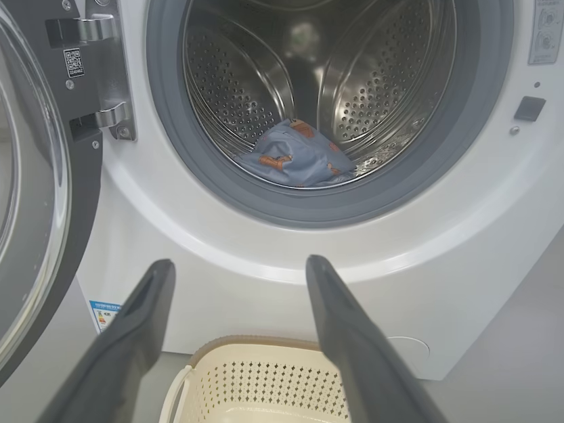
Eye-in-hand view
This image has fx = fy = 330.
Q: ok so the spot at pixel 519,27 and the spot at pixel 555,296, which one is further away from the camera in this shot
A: The spot at pixel 555,296, by depth.
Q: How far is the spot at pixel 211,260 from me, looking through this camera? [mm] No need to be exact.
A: The depth is 403 mm.
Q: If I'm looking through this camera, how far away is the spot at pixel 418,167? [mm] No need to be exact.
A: That's 360 mm.
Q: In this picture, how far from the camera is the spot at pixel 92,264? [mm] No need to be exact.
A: Roughly 407 mm from the viewpoint.
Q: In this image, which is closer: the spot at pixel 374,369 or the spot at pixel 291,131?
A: The spot at pixel 374,369 is nearer the lens.
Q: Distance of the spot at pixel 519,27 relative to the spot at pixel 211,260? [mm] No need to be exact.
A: About 378 mm, straight-line.
